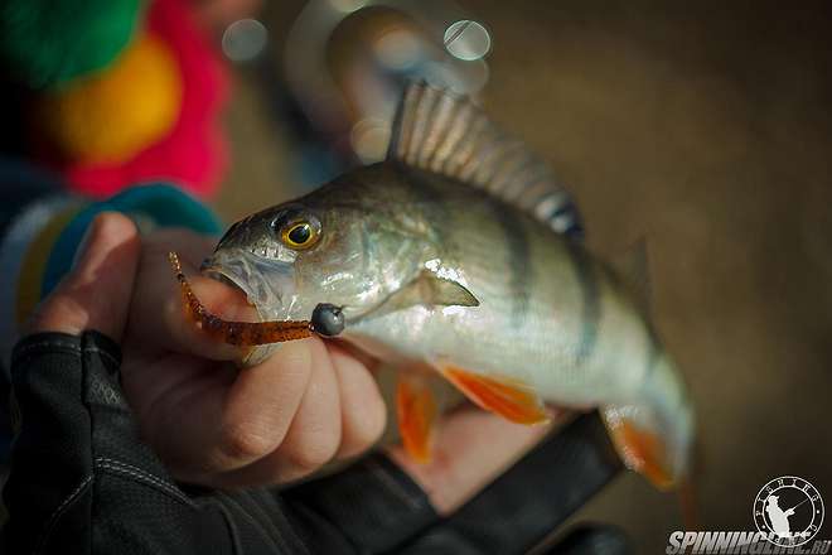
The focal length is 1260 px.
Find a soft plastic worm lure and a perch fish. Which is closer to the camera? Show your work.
Soft plastic worm lure: pixel (238, 327), depth ≈ 29.8 cm
Perch fish: pixel (463, 285), depth ≈ 34.2 cm
Compare the depths: 29.8 < 34.2
Closer to the camera: soft plastic worm lure
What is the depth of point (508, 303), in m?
0.350
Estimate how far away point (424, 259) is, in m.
0.339
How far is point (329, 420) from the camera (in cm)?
33.5
